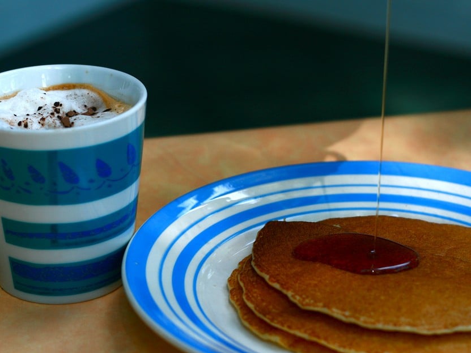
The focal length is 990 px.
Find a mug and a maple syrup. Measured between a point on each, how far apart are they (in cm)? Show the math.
Mug: pixel (45, 188), depth ≈ 43.1 cm
Maple syrup: pixel (358, 253), depth ≈ 44.7 cm
Gap across the image ≈ 14.2 cm
Depth gap = 44.7 − 43.1 = 1.6 cm
Straight-line distance = √(gap across the image² + depth gap²) = √(14.2² + 1.6²) = 14.3 cm
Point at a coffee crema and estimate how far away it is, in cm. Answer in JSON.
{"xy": [52, 106], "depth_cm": 47.6}
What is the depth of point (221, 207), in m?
0.51
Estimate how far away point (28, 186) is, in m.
0.43
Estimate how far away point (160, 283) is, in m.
0.44
